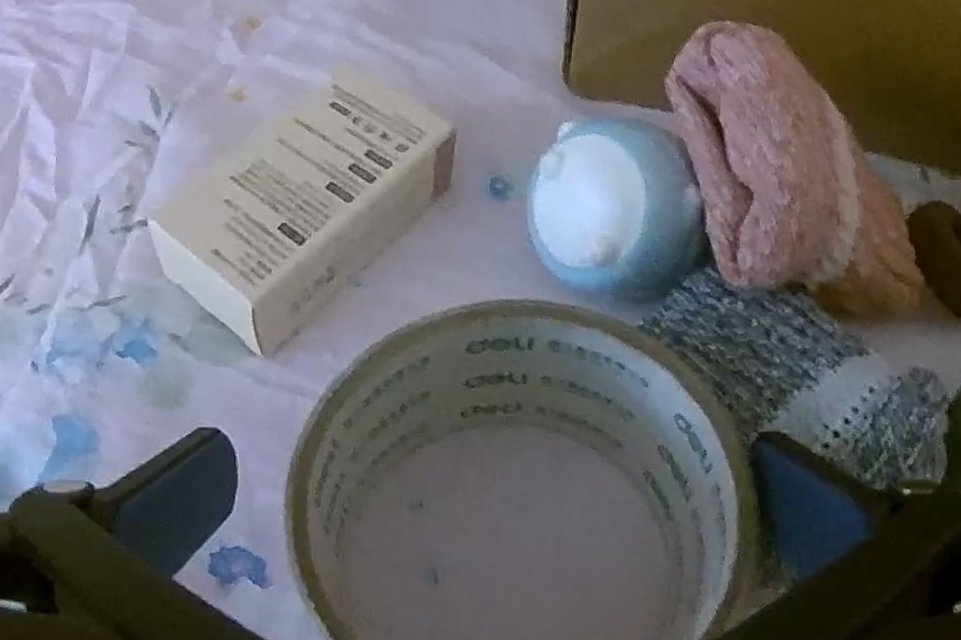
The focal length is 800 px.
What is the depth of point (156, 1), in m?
0.283
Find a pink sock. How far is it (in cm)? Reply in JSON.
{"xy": [779, 178], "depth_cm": 16.7}
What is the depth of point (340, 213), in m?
0.196
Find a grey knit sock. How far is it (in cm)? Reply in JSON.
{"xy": [779, 361], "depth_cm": 16.0}
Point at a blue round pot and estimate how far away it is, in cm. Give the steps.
Location: (611, 211)
Edge pixels: (615, 117), (615, 299)
Size in pixels = 299 - 117 = 182 px
True size ≈ 4.4 cm
Distance = focal length · true size / size in pixels = 800 · 4.4 / 182 = 19.3 cm
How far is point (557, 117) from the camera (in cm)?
25.4
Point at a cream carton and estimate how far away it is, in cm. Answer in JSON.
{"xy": [306, 211], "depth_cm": 19.5}
